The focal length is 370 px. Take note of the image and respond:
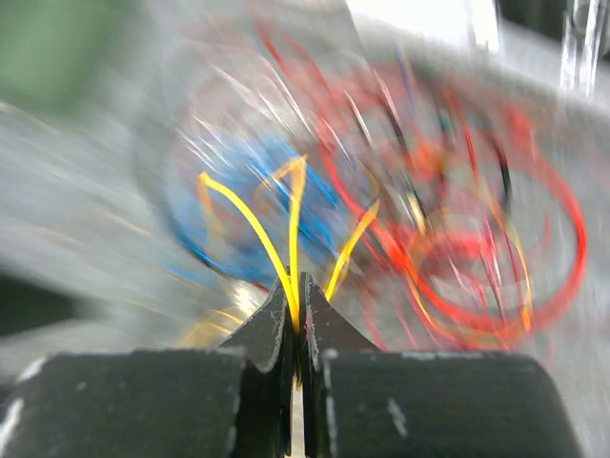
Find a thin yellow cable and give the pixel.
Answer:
(253, 224)

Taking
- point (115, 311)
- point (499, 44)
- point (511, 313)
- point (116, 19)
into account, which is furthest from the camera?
point (116, 19)

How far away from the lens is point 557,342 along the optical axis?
319 millimetres

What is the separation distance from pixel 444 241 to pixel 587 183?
15.8cm

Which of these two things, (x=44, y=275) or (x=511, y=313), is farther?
(x=44, y=275)

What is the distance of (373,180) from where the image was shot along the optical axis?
37.0 cm

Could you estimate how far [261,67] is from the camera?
42.5 cm

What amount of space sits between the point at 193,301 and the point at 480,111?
349mm

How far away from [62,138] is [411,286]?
41.0cm

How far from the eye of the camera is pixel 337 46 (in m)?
0.427

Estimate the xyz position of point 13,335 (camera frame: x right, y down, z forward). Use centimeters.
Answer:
(-16.4, 6.0, 20.9)

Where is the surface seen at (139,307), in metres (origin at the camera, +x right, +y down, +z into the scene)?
(-0.156, 0.074, 0.354)

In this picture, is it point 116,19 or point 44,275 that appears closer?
point 44,275

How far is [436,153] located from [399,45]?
117mm

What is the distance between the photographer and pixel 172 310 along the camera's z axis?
0.351 m

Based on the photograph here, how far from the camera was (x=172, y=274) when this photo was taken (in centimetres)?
36.1

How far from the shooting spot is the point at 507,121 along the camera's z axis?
383 millimetres

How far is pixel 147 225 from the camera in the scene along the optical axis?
37.9 centimetres
